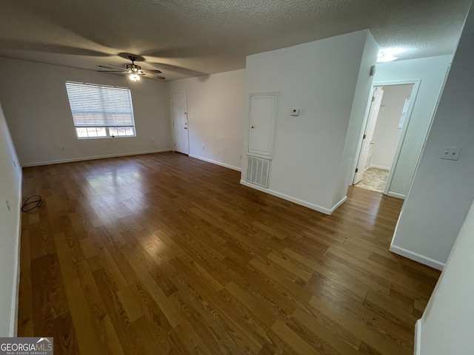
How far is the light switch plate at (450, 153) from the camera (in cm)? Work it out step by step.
Endpoints: (441, 154), (459, 153)
Actual span ≈ 17.1 cm
Apparent span = √((459 − 441)² + (154 − 153)²) = 18 px
Focal length ≈ 180 px
Depth = focal length × actual span / apparent span = 180 × 17.1 / 18 = 171.0 cm
